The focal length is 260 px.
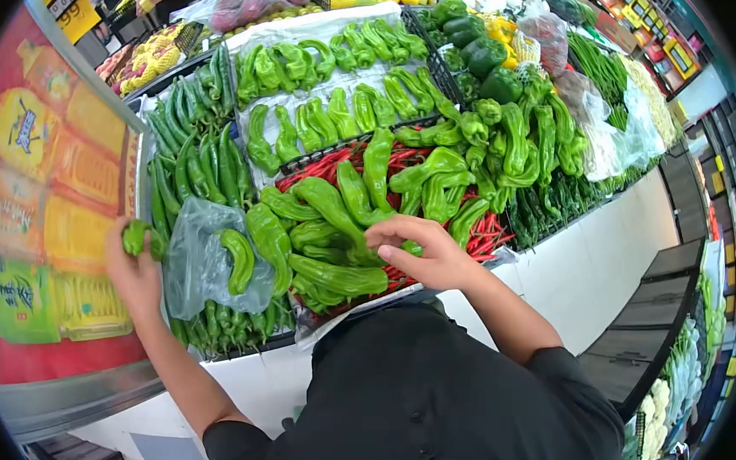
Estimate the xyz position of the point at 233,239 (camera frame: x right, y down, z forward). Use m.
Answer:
(-0.246, 0.017, 0.438)

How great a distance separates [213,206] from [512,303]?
495 mm

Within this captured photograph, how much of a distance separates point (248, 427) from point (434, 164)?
20.58 inches

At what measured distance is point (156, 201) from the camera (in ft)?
1.339

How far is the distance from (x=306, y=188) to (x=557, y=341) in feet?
1.598

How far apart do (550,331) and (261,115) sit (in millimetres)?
719

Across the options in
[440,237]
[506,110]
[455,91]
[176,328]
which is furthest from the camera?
[455,91]

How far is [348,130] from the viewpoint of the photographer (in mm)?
558

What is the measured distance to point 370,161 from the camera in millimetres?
450

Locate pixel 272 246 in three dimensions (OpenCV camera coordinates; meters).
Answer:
(-0.162, 0.028, 0.427)

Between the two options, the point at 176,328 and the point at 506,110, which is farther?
the point at 506,110

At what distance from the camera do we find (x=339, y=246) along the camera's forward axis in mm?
476

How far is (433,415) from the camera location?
174 mm

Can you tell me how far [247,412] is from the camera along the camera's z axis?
1216mm

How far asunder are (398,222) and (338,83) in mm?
498

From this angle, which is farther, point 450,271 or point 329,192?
point 329,192

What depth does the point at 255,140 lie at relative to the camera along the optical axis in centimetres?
53.9

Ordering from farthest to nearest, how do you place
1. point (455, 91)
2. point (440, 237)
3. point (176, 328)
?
point (455, 91) > point (176, 328) > point (440, 237)

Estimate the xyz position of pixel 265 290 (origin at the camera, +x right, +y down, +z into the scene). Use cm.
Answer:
(-17.5, 10.5, 42.3)

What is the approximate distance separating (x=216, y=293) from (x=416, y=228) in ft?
1.221

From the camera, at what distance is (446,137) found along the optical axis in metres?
0.448

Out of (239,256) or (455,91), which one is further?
(455,91)

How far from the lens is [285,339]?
51.4cm
